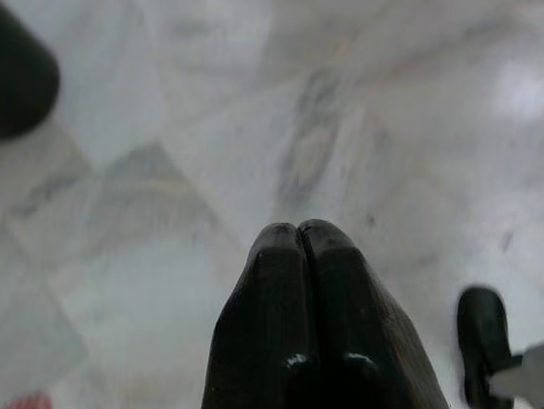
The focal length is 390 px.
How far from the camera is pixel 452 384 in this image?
0.58m

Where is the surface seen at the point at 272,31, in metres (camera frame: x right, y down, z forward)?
(0.002, -0.332, 0.752)

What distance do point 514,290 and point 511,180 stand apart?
17.3cm

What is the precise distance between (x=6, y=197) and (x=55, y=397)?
41.7 centimetres

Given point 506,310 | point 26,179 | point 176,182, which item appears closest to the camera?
point 506,310

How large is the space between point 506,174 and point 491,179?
0.080ft

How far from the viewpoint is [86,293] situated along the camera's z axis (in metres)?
0.69

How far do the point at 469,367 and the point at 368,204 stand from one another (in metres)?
0.28

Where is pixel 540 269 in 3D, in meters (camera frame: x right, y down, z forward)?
(0.414, 0.100, 0.603)

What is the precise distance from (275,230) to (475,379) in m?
0.61

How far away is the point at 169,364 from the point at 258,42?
60.1 cm

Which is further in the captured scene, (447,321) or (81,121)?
(81,121)

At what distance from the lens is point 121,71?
0.79 meters

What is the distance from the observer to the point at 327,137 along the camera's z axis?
0.67m

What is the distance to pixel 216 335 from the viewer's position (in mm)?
65

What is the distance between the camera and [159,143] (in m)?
0.72

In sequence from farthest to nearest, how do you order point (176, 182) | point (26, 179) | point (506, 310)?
point (26, 179) > point (176, 182) > point (506, 310)

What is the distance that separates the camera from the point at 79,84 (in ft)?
2.65

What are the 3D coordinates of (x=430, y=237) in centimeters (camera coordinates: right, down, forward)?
(25.2, 5.3, 62.5)

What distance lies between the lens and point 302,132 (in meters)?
0.68

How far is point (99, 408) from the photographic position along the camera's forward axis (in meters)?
0.65
